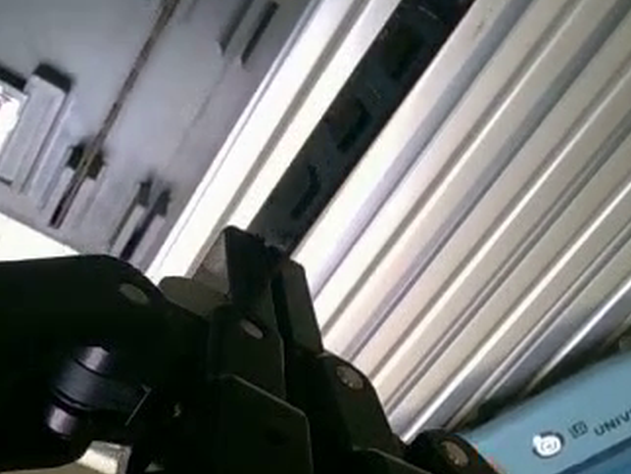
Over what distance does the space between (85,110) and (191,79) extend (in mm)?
50

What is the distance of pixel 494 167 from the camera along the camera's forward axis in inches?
15.34

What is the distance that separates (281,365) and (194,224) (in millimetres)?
282

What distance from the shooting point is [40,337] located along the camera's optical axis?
90 millimetres

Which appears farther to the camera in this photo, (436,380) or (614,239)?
(436,380)

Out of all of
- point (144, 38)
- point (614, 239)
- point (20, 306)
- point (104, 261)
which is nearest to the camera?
point (20, 306)

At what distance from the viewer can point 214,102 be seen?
1.153 feet

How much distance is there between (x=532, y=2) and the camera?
14.10 inches

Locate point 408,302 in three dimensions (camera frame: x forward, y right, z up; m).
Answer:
(0.416, 0.048, -0.035)

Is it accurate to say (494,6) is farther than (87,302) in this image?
Yes

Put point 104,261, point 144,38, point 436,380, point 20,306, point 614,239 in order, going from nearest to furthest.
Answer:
1. point 20,306
2. point 104,261
3. point 144,38
4. point 614,239
5. point 436,380

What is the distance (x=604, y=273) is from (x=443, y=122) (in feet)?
0.40

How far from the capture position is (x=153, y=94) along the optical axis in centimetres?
34.7

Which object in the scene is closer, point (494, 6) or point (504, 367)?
point (494, 6)

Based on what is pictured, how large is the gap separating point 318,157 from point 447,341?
29.1 centimetres

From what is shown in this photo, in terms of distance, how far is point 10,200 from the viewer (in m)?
0.36

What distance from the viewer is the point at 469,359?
1.431 ft

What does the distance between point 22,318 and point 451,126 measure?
0.31 m

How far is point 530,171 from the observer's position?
0.39m

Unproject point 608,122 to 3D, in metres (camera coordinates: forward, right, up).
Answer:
(0.385, 0.136, 0.053)

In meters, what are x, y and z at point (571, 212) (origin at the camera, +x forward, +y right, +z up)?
(0.403, 0.126, 0.011)

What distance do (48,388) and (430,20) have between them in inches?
3.67

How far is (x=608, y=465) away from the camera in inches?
17.09
